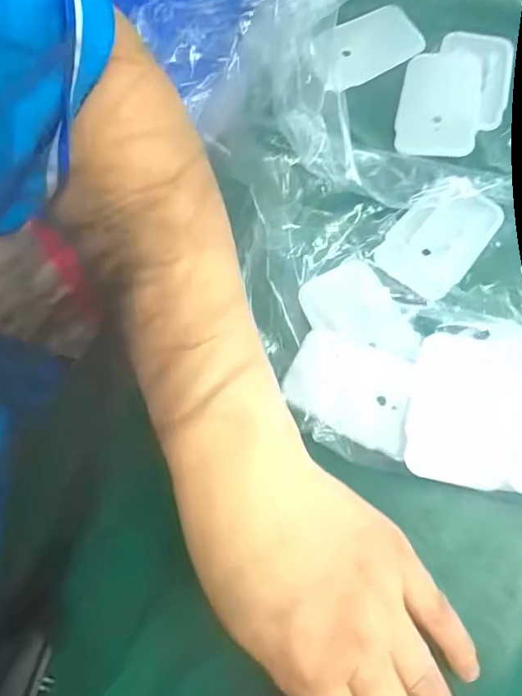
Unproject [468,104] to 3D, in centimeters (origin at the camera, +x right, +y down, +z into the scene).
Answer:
(12.1, -14.2, 29.9)

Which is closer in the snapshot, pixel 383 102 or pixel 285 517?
pixel 285 517

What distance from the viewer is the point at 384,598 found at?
0.179m

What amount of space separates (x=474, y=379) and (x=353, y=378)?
5.9 cm

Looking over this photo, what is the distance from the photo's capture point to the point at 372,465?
237 millimetres

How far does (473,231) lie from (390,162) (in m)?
0.061

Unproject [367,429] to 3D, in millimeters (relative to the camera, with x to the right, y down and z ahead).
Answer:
(51, 39, 244)

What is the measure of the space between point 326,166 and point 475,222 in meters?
0.086

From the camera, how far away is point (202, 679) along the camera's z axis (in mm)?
230

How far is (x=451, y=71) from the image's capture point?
0.306 m

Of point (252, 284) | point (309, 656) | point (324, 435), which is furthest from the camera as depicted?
point (252, 284)

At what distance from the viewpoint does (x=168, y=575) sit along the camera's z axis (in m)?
0.243

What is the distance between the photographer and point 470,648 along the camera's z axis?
0.651 ft

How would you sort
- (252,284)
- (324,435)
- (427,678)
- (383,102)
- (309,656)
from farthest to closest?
(383,102)
(252,284)
(324,435)
(427,678)
(309,656)

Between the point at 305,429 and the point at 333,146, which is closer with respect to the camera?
the point at 305,429

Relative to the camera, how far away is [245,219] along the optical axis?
0.274 meters

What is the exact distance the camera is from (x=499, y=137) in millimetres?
292

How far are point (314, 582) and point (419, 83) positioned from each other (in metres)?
0.285

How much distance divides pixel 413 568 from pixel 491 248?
0.563ft

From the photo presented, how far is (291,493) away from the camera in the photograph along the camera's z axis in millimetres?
193

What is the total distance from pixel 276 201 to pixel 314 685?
21.3cm

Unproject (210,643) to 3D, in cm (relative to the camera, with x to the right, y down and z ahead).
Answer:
(-2.4, 13.8, 23.7)

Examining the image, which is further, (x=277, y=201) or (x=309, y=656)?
(x=277, y=201)
